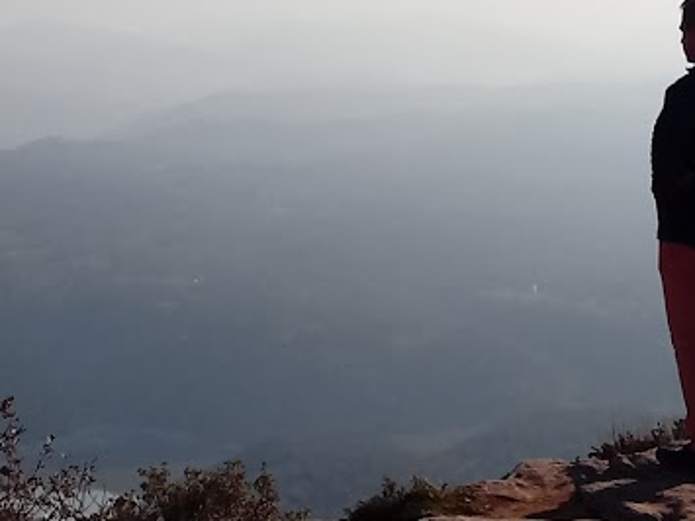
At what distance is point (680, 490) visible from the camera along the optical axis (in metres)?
8.82

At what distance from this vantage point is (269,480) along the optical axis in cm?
1766

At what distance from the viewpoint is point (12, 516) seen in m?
15.3

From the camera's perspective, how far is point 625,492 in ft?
29.1

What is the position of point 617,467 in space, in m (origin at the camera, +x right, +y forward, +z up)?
(2.11, 10.05, -1.62)

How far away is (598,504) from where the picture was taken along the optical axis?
29.1 ft

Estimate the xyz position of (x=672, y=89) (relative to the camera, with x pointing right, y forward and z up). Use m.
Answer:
(2.15, 8.39, 1.13)

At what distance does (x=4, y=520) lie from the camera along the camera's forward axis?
1501 cm

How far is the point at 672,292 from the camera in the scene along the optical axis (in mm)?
8482

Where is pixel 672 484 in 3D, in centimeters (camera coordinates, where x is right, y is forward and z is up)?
(228, 898, -157)

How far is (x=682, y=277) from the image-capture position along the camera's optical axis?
8.43 metres

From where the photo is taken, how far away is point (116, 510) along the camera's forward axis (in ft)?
52.7
